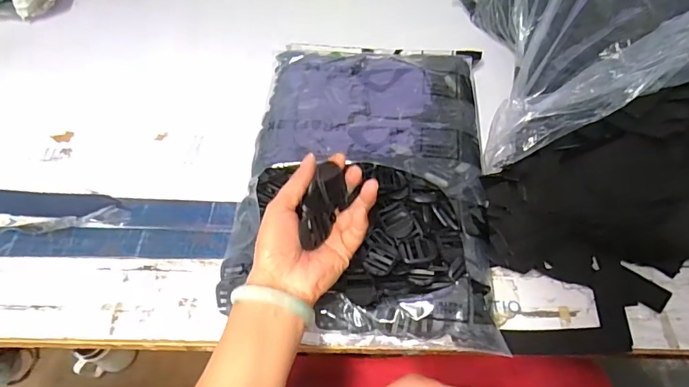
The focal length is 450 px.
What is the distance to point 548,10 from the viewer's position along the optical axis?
541 mm

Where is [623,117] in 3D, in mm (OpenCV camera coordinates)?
(296, -81, 477)

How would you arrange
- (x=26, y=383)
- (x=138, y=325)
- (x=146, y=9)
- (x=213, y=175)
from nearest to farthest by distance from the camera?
(x=138, y=325), (x=213, y=175), (x=146, y=9), (x=26, y=383)

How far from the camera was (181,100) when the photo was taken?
2.149 ft

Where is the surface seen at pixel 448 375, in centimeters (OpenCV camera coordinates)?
(12.1, 21.1, 52.2)

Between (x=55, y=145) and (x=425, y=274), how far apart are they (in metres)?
0.51

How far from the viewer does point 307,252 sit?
39.1 centimetres

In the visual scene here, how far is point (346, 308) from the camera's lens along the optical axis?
1.416 ft

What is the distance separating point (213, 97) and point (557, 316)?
0.53 meters

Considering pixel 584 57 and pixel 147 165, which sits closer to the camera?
pixel 584 57

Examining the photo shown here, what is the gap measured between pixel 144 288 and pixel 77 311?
2.77 inches

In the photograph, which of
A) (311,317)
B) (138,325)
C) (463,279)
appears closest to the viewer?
(311,317)

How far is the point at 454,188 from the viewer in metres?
0.49

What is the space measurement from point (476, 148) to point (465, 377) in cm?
26.1

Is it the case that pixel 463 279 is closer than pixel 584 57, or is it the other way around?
pixel 463 279

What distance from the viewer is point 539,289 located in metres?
0.46

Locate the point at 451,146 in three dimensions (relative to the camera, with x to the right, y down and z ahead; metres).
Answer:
(0.123, -0.054, 0.517)

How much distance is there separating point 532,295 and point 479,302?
80mm

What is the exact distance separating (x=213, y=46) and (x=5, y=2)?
326 mm

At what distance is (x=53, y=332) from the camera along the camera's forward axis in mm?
474

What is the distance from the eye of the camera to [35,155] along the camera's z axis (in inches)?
23.53

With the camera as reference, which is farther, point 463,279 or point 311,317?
point 463,279

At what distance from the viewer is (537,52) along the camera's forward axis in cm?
53.1
